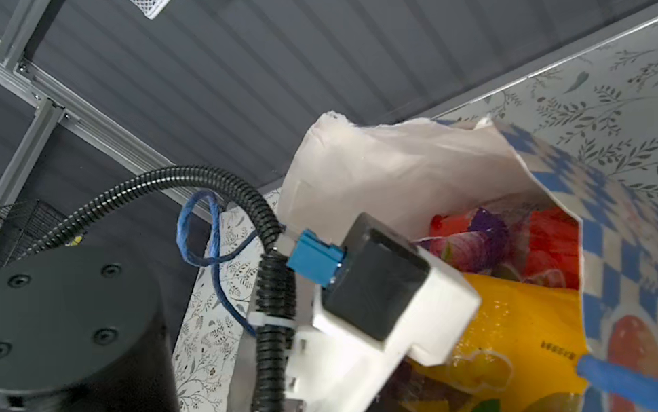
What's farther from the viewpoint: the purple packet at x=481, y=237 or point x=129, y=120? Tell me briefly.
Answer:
Of the purple packet at x=481, y=237 and point x=129, y=120, the one sitting further away is point x=129, y=120.
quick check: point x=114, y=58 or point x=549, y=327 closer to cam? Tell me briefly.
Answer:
For point x=114, y=58 versus point x=549, y=327, closer to the camera is point x=549, y=327.
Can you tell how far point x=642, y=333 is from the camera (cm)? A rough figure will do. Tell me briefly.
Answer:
The camera sees point x=642, y=333 at a depth of 15 centimetres.
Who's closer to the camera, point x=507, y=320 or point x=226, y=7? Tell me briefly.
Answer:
In the depth comparison of point x=507, y=320 and point x=226, y=7, the closer one is point x=507, y=320.
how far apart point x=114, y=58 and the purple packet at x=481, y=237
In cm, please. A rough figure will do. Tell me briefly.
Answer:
A straight line from point x=114, y=58 to the purple packet at x=481, y=237 would be 69 centimetres long.
